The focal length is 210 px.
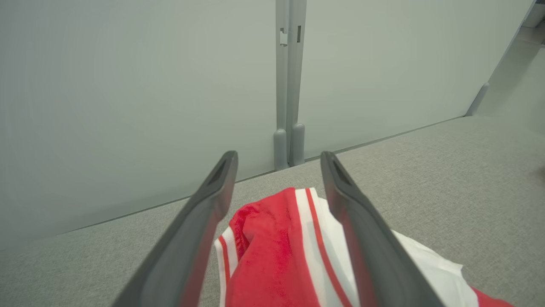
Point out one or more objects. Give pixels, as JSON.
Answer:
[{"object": "garment", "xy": [276, 256]}, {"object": "pale grey wall panel", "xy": [127, 85]}]

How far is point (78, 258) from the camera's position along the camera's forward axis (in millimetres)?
190

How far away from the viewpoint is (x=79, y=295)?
164mm

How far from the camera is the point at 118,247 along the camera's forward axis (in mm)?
199

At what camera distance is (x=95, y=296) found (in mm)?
165

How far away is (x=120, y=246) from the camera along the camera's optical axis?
200 millimetres

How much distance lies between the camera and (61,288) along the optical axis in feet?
0.550

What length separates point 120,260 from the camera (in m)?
0.189

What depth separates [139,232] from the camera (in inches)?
8.38

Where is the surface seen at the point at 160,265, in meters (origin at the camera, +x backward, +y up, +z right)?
(-0.057, -0.034, -0.031)

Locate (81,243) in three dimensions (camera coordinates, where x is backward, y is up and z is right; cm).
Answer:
(-20.3, -10.0, -19.7)
